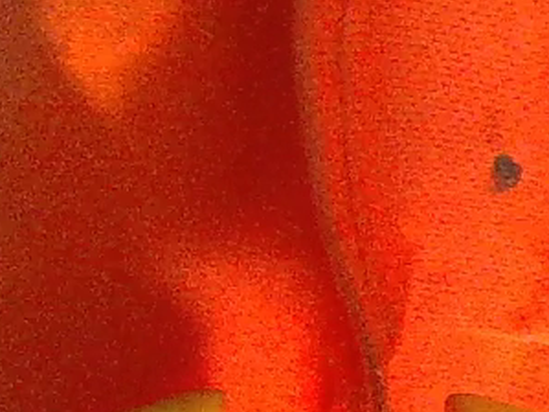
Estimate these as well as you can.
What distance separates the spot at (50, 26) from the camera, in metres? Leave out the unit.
0.078
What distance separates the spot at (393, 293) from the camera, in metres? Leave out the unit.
0.105
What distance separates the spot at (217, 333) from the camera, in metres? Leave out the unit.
0.097
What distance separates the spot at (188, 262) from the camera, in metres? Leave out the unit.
0.092
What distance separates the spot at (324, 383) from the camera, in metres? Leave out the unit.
0.106
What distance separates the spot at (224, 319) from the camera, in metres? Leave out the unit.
0.096
